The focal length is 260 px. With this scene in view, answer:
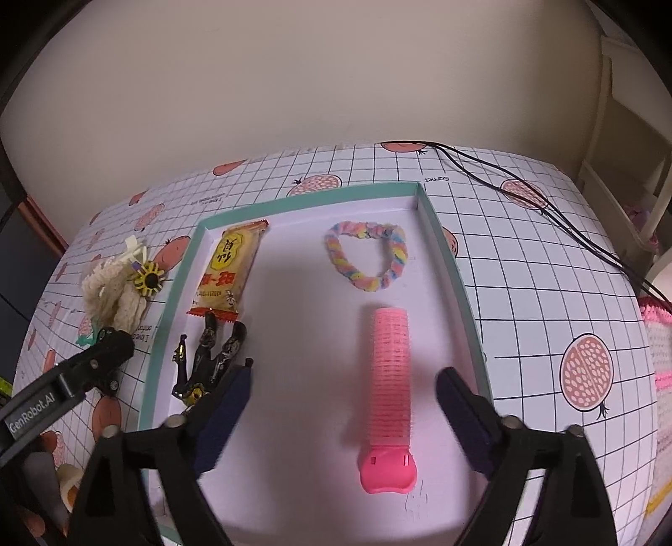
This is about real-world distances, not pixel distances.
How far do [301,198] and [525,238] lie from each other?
0.223 m

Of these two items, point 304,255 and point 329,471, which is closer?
point 329,471

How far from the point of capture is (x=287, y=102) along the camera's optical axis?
32.3cm

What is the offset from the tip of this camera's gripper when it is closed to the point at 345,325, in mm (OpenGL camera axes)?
(2, 16, -52)

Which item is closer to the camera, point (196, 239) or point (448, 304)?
point (448, 304)

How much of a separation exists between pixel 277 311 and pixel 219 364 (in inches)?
2.44

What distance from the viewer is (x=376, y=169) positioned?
29.0 cm

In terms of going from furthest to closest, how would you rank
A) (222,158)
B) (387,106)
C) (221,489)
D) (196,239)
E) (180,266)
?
1. (222,158)
2. (387,106)
3. (196,239)
4. (180,266)
5. (221,489)

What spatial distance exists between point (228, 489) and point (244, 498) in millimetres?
14

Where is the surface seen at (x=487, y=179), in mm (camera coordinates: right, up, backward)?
(180, 143, -255)

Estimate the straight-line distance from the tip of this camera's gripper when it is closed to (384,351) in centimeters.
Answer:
2.8

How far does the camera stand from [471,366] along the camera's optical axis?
0.136m

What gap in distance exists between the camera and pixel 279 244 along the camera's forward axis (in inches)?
9.32

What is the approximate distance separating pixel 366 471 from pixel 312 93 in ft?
1.493

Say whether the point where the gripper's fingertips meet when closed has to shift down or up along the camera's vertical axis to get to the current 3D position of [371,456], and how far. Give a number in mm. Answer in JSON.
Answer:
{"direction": "down", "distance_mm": 44}

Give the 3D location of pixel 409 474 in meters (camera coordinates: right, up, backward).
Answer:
(0.033, -0.086, -0.100)

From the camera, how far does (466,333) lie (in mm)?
146

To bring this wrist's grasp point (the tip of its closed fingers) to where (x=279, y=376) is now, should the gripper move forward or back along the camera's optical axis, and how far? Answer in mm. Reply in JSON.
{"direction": "forward", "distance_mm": 39}

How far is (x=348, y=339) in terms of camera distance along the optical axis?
175 mm

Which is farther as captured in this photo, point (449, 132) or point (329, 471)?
point (449, 132)

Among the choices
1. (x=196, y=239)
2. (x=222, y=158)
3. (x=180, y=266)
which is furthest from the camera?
(x=222, y=158)

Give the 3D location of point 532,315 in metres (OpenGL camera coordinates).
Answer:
(0.150, -0.015, -0.161)

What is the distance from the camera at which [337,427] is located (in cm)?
14.4

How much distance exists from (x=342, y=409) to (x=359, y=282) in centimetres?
9.2

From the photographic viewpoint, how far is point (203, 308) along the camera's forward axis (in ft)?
0.625

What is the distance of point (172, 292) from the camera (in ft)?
0.641

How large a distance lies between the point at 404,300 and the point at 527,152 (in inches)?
15.58
